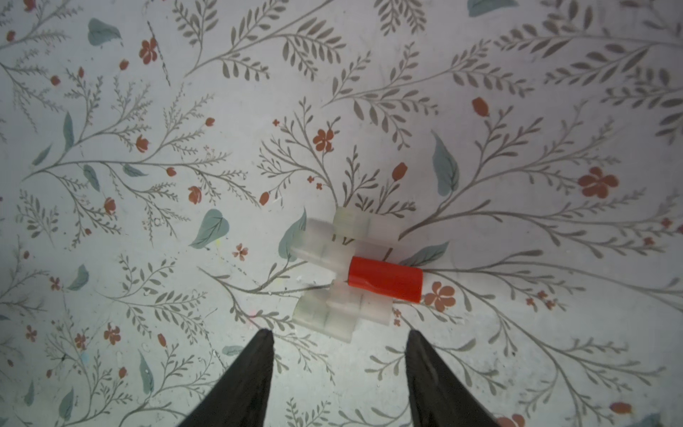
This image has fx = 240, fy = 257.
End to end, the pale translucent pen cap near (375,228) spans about 38 millimeters.
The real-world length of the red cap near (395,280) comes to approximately 37 millimeters.
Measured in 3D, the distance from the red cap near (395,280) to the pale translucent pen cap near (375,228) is 27 millimeters.
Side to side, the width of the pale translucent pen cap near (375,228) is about 15 millimeters.
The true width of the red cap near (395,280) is 16 millimeters.
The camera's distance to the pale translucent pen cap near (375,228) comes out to 132 millimeters.
